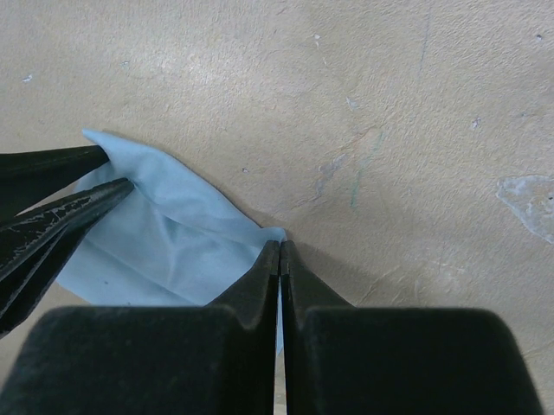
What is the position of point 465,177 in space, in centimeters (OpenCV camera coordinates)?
(7.1, -1.3, 13.1)

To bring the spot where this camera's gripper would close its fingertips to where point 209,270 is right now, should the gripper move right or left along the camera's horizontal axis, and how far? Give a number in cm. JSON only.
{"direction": "left", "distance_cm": 3.5}

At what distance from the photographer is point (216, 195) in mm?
155

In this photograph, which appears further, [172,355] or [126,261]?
[126,261]

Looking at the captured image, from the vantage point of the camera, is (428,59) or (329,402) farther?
(428,59)

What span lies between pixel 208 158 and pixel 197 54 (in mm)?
44

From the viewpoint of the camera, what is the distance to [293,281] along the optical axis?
0.097 metres

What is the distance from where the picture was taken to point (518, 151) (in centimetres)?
12.4

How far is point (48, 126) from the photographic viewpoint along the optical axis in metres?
0.169

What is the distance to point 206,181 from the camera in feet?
0.513

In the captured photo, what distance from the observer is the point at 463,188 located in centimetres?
13.2

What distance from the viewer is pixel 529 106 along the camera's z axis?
119mm

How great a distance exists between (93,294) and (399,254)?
0.547 feet

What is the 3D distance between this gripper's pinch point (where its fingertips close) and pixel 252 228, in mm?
17

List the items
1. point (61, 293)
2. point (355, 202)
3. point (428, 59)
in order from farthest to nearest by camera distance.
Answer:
point (61, 293), point (355, 202), point (428, 59)

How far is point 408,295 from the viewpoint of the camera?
0.150 meters

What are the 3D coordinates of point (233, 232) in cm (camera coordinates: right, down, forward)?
(-2.3, 0.9, 15.7)

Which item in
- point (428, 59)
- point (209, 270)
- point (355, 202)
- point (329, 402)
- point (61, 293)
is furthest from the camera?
point (61, 293)

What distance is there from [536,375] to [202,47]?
201 mm

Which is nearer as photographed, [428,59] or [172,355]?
[172,355]

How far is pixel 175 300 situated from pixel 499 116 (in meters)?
0.168

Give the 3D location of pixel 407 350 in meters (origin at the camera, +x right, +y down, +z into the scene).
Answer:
(0.012, 0.013, 0.032)

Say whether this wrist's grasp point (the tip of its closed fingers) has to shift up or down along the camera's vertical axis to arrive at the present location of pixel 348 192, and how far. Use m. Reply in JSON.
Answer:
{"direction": "up", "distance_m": 0.024}

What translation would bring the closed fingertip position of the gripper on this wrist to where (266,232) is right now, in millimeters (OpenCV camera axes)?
(-6, -7, 6)

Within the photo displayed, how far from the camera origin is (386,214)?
0.466 ft

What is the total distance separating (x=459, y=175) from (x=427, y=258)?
0.037 metres

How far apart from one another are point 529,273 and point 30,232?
0.188 m
